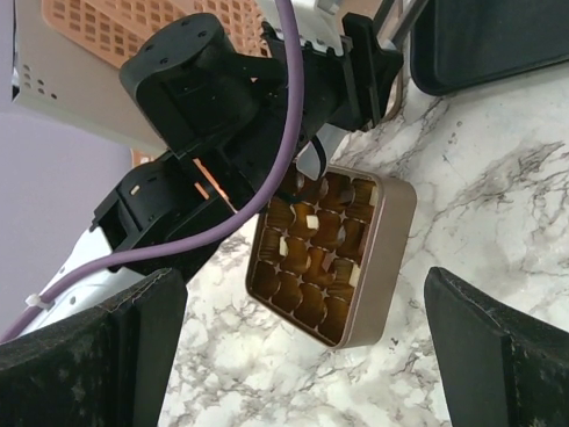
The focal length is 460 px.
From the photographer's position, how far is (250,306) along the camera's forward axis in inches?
26.46

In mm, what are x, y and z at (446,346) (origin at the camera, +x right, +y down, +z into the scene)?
(44, 36, 121)

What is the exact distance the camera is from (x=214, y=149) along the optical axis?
30.0cm

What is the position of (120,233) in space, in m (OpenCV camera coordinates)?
(-0.113, 0.014, 0.323)

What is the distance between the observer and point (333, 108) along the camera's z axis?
355 mm

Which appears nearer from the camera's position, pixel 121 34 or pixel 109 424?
pixel 109 424

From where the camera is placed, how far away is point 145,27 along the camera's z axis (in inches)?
25.32

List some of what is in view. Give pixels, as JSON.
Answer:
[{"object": "thin purple cable", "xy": [290, 79]}]

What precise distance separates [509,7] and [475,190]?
0.564 feet

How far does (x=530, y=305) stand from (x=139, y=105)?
0.336 m

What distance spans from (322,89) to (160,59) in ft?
0.400

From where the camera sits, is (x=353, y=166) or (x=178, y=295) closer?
(x=178, y=295)

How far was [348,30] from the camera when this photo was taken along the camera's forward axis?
1.067ft

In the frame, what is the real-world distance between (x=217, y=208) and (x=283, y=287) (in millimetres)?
263

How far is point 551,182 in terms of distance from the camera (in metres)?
0.363

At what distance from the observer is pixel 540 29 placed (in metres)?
0.380

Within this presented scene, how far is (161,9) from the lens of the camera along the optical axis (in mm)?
667

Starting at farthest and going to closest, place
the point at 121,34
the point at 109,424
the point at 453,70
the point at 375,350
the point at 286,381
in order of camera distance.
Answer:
the point at 121,34, the point at 286,381, the point at 375,350, the point at 453,70, the point at 109,424
